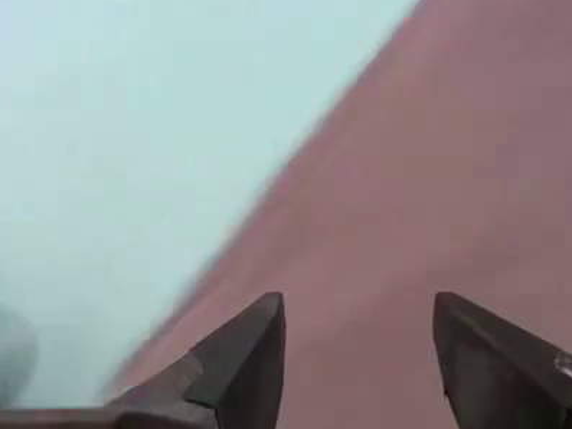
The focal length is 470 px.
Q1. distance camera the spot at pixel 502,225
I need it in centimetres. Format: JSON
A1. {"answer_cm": 21.3}

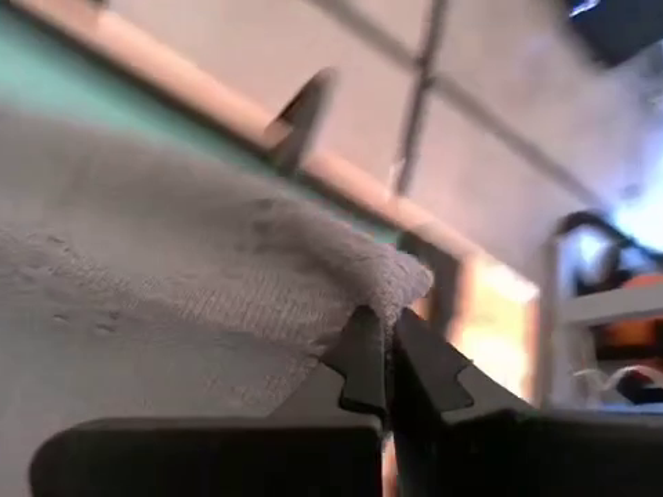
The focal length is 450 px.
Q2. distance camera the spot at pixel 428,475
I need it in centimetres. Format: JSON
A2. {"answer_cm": 6.5}

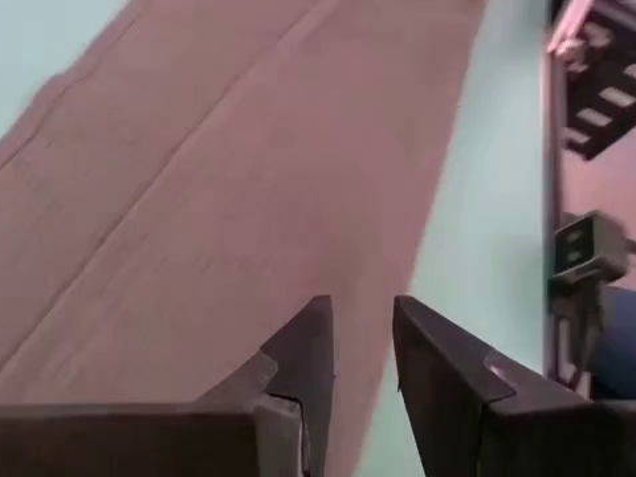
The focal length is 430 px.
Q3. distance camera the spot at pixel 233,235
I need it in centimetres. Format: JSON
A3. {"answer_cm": 29.1}

